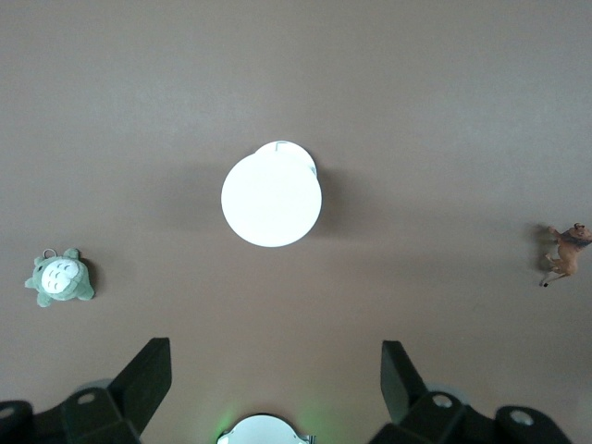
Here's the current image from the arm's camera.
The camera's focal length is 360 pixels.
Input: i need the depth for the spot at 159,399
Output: Approx. 138 mm
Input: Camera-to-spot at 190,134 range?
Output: Approx. 619 mm
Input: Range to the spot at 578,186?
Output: Approx. 621 mm
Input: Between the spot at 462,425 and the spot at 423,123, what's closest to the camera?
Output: The spot at 462,425
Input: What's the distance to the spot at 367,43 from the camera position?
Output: Approx. 584 mm
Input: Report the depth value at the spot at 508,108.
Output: Approx. 598 mm
